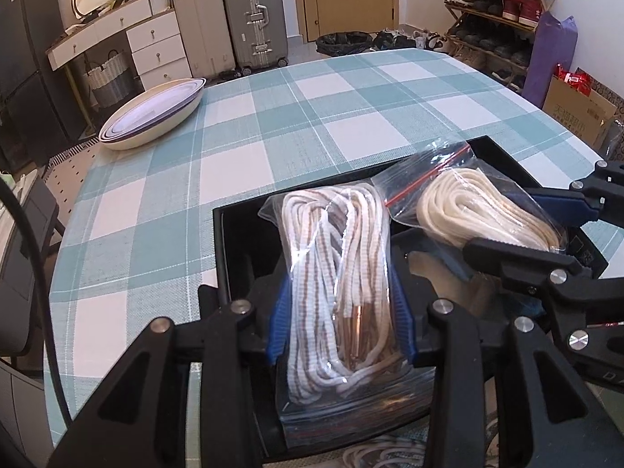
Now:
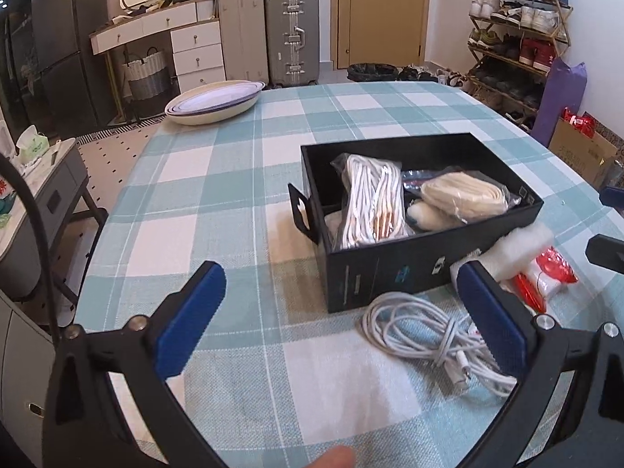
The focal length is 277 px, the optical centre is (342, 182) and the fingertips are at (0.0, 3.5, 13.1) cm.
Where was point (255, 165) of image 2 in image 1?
[189, 204]
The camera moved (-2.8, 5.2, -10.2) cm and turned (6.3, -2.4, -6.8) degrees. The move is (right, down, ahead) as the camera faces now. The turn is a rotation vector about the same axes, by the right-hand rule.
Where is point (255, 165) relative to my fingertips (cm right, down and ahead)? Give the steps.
In image 1: (189, 204)
Lens distortion: too large to triangulate
Depth ~ 33.9 cm
Right of the camera ~ -11.1 cm
Down from the camera ~ -2.2 cm
Offset = (right, down, depth) - fingertips = (-11.1, -2.2, 33.9) - (0.0, 3.5, 13.1) = (-11.1, -5.7, 20.8) cm
Would closing now pinch that exact spot? no
